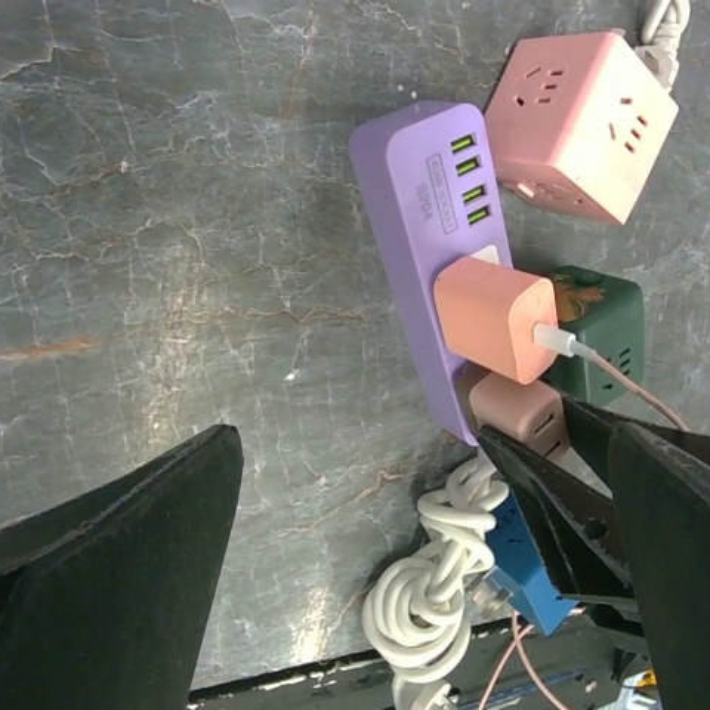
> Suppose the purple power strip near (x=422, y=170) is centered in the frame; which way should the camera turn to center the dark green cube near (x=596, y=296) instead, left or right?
Right
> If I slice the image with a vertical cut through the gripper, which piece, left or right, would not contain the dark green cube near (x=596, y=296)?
Left
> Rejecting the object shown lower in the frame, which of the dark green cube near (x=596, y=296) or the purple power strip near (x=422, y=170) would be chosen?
The purple power strip
